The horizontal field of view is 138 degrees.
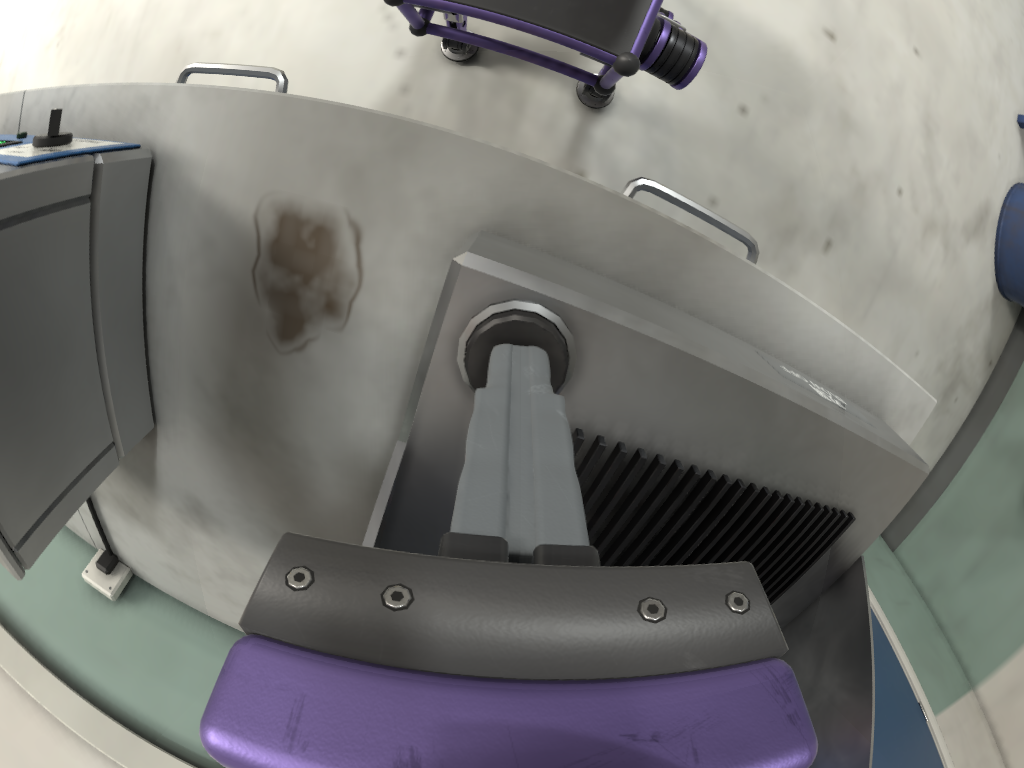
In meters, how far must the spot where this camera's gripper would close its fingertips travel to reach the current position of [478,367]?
0.02

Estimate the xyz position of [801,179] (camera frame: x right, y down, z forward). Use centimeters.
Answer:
(82.6, -58.4, 91.7)

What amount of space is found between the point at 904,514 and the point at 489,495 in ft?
8.79

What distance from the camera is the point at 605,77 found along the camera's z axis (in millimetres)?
476

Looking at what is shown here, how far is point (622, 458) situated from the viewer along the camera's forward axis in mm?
201

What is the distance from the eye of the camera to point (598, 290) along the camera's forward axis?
7.78 inches

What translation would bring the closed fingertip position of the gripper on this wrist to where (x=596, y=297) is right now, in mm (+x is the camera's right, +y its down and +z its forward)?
(35, -30, 14)

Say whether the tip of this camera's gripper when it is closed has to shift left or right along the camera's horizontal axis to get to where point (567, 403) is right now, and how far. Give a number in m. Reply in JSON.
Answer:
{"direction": "right", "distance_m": 0.023}

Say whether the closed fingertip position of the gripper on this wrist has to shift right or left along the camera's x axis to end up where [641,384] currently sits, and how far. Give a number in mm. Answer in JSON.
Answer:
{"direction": "right", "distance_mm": 58}

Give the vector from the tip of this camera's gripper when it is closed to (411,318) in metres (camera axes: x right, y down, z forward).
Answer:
(-0.066, -0.034, 0.094)

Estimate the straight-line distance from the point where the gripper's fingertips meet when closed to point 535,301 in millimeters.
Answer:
28

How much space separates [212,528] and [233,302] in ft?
0.94

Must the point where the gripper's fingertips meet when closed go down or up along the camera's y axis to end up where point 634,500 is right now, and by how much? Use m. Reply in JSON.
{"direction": "down", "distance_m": 0.070}

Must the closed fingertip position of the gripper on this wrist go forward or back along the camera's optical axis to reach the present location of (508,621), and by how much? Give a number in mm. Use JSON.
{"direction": "back", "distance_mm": 116}

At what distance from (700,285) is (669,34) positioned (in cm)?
45.2

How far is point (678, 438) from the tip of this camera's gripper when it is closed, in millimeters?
98

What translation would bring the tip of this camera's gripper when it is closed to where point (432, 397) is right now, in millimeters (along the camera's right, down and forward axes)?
(-40, 14, 28)

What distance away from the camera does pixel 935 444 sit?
1363 mm

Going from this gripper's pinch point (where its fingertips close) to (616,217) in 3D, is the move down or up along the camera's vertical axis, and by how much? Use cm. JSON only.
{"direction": "up", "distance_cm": 8.9}

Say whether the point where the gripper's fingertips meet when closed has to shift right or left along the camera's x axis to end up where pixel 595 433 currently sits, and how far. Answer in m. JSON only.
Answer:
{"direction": "right", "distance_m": 0.038}
